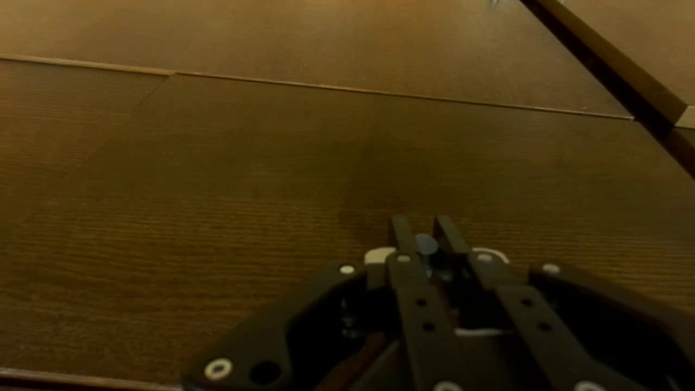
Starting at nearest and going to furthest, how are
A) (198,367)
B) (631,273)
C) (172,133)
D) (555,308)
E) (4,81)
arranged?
1. (198,367)
2. (555,308)
3. (631,273)
4. (172,133)
5. (4,81)

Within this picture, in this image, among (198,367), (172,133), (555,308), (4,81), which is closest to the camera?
(198,367)

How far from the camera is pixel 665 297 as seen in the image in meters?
0.171

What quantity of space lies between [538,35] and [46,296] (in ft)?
1.592

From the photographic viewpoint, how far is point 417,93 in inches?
12.17

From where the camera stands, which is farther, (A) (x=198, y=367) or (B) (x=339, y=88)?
(B) (x=339, y=88)

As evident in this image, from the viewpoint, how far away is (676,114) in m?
0.296

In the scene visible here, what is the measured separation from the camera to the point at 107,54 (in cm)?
32.5

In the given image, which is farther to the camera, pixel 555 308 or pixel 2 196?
pixel 2 196

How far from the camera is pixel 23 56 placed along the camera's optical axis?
30.8cm

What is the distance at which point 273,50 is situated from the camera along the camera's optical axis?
1.167ft

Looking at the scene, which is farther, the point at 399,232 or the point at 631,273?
the point at 631,273

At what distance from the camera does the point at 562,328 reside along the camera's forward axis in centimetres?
8.8

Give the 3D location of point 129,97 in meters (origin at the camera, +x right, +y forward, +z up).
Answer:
(-0.152, 0.274, 0.069)

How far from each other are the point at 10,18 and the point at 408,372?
0.484 m

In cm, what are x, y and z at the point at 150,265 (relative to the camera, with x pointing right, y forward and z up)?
(-8.4, 16.8, -2.8)

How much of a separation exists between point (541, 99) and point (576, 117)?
0.103 ft

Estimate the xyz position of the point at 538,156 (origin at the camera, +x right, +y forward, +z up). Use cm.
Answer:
(11.9, 25.2, 2.6)

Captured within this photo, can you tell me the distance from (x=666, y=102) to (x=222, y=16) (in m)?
0.409

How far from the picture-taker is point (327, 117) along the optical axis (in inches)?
10.73

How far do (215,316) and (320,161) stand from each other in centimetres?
11.0

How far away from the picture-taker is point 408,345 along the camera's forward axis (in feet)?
0.270
